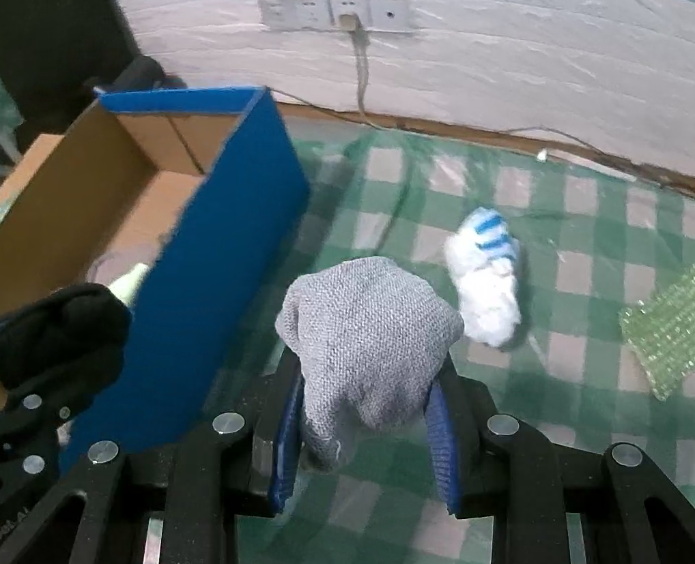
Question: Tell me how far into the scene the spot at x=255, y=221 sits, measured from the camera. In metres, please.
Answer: It's 0.296 metres away.

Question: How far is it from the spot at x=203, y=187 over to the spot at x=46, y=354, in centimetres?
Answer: Looks like 13.9 centimetres.

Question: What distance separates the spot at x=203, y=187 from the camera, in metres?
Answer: The camera is 0.234 metres from the spot at x=203, y=187.

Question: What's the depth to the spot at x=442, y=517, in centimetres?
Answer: 23.1 centimetres, roughly.

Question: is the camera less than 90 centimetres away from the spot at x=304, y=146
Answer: yep

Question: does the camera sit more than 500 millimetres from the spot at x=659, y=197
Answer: nope

